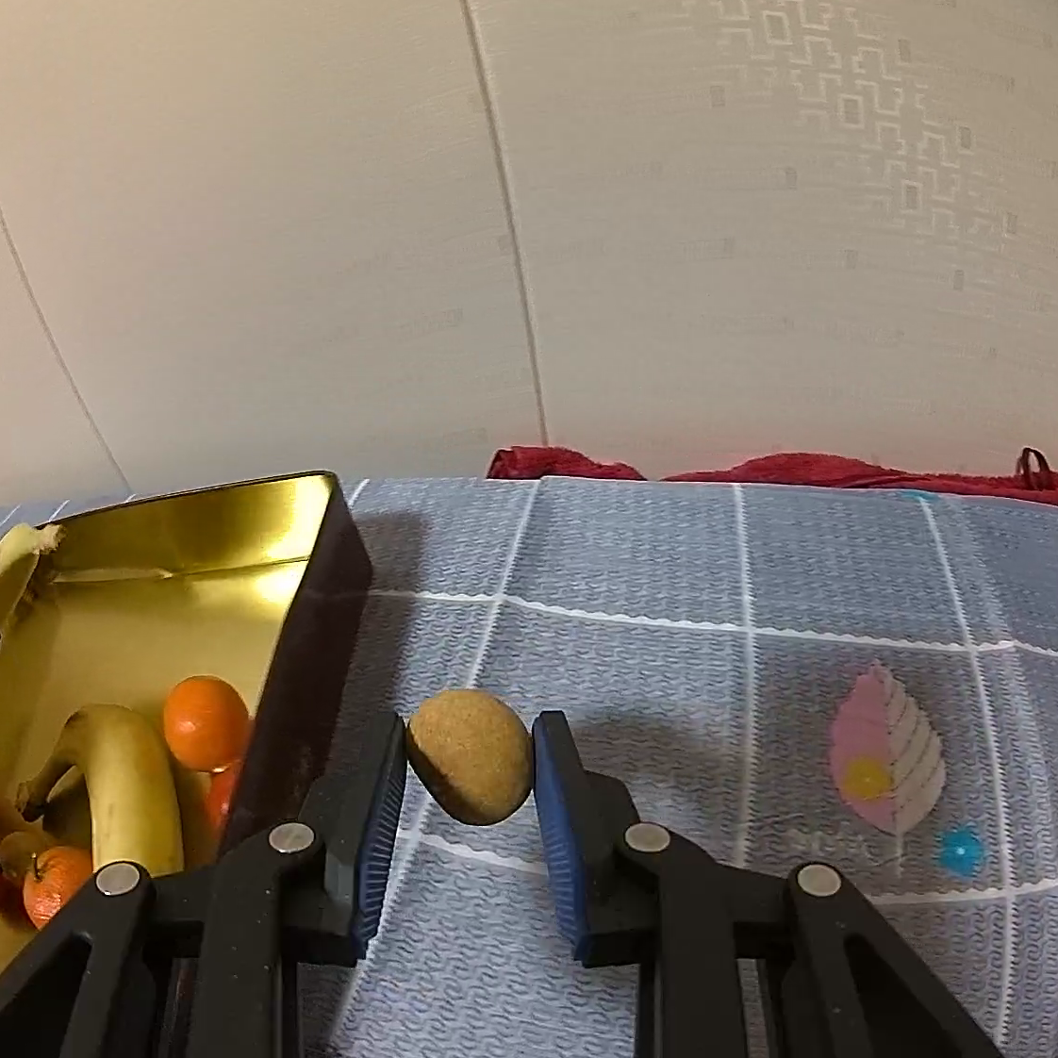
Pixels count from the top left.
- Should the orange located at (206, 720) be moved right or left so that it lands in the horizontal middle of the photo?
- Right
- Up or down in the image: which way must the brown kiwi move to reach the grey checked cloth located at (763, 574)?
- Up
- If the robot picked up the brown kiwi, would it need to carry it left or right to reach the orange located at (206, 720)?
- Left
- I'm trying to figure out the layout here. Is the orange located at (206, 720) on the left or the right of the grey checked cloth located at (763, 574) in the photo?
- Left
